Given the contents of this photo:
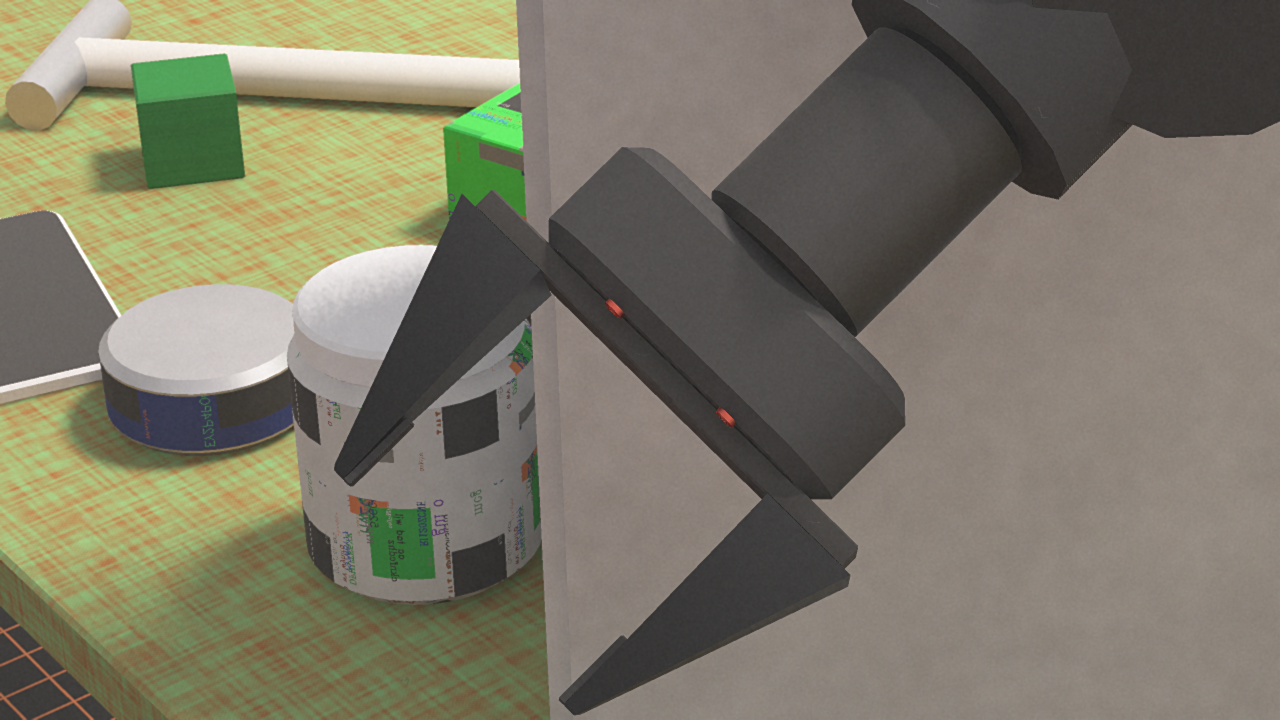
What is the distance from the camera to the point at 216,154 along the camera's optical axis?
1200 millimetres

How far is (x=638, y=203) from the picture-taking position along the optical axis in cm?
54.7

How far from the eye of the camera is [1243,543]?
744mm

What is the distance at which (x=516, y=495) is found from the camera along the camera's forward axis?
90.1cm

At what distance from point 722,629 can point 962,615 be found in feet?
0.797

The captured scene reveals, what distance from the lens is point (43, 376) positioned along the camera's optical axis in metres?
1.038

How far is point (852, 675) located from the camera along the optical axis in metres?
0.783

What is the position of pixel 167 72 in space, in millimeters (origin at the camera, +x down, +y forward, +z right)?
(-137, 1205, -225)

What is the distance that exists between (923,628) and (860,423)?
0.801ft

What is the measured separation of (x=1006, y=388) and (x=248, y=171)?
0.581 metres

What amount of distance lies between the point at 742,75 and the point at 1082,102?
15.9 cm

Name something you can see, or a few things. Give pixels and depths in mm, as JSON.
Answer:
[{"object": "jar", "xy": [439, 475], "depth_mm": 876}, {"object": "can", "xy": [200, 370], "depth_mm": 987}]

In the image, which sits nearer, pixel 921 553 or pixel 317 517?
pixel 921 553

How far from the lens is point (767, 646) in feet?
2.560

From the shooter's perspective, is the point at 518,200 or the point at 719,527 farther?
the point at 518,200

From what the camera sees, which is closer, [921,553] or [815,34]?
[815,34]

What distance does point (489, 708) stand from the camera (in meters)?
0.858

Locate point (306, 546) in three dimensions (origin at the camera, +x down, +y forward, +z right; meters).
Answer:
(0.070, 0.943, -0.124)
